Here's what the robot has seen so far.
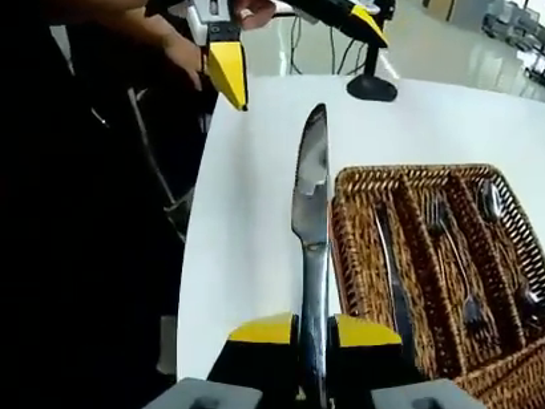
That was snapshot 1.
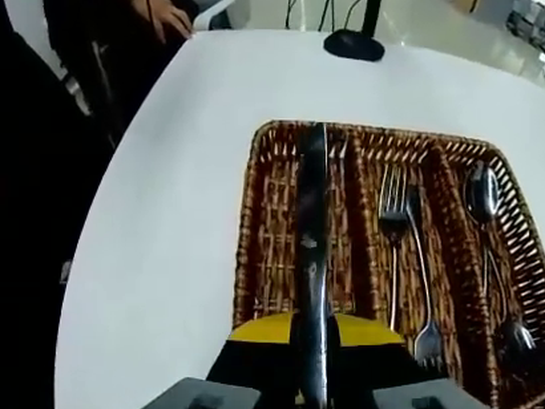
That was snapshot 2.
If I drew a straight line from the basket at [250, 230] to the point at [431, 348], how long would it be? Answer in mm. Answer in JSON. {"answer_mm": 163}
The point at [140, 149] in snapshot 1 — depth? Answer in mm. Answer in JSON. {"answer_mm": 604}
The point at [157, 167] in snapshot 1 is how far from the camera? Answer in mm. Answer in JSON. {"answer_mm": 670}
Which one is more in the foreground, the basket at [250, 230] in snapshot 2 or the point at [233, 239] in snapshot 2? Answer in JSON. {"answer": "basket at [250, 230] in snapshot 2"}
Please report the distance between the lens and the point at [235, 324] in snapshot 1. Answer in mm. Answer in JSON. {"answer_mm": 268}
